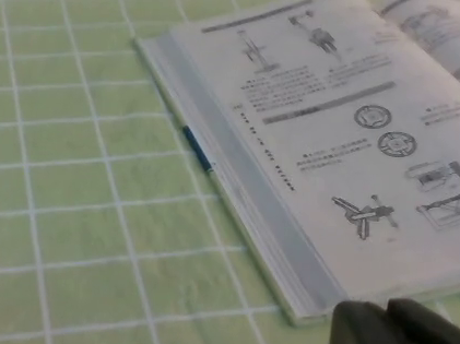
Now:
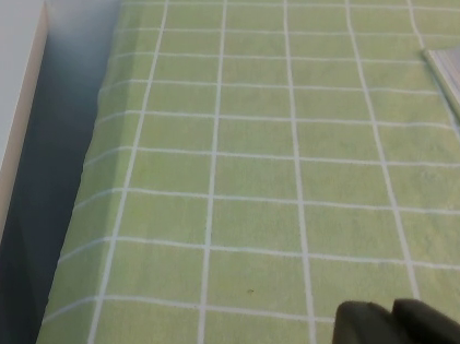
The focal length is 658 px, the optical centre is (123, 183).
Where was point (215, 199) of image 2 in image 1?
out of view
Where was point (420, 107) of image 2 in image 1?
[134, 98]
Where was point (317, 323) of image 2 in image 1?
[53, 337]
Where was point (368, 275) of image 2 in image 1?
[98, 276]
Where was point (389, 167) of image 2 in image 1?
[111, 163]
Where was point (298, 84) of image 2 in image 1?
[22, 84]
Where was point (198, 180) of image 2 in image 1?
out of view
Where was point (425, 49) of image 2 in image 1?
[136, 38]
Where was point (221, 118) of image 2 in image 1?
out of view
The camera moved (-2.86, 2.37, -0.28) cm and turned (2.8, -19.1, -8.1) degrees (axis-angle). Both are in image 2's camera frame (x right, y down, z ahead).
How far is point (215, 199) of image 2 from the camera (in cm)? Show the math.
Same point in image 1: out of view, so can't triangulate
Depth ≈ 36.0 cm
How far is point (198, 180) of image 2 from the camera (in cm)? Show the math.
Same point in image 1: out of view, so can't triangulate
Depth ≈ 37.3 cm
